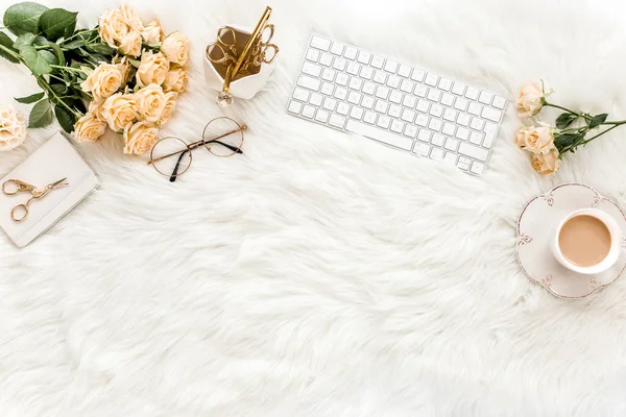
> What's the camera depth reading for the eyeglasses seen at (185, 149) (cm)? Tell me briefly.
The camera is 114.3 cm from the eyeglasses seen at (185, 149).
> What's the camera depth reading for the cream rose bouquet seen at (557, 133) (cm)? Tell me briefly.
The camera is 111.2 cm from the cream rose bouquet seen at (557, 133).
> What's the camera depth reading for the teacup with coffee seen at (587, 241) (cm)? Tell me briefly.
The camera is 110.6 cm from the teacup with coffee seen at (587, 241).
